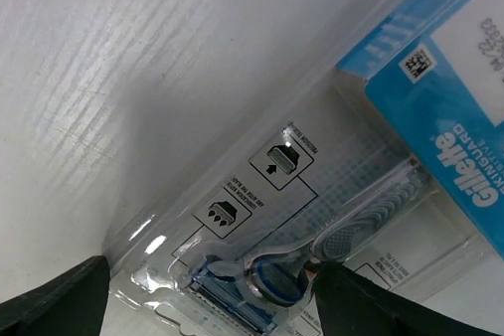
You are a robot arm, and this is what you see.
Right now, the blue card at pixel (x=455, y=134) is 9.1 cm from the gripper tips.
